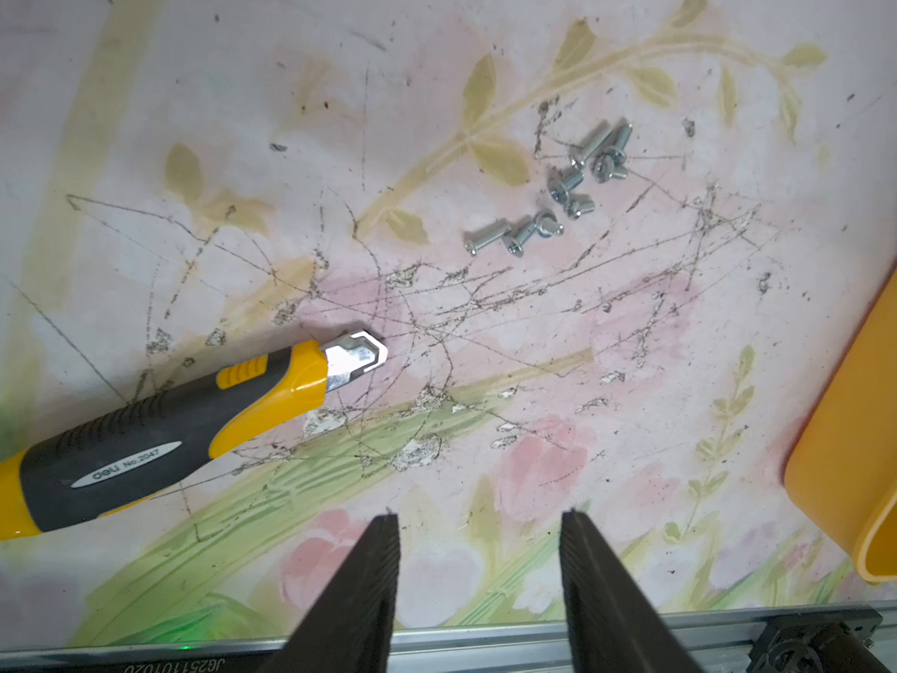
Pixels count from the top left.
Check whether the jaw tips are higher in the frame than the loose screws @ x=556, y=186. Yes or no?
No
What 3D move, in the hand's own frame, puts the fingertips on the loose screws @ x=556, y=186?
3.5 cm to the right, then 5.6 cm up, then 12.6 cm forward
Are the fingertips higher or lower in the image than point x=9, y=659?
Higher
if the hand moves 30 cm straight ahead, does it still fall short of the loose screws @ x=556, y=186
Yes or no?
No
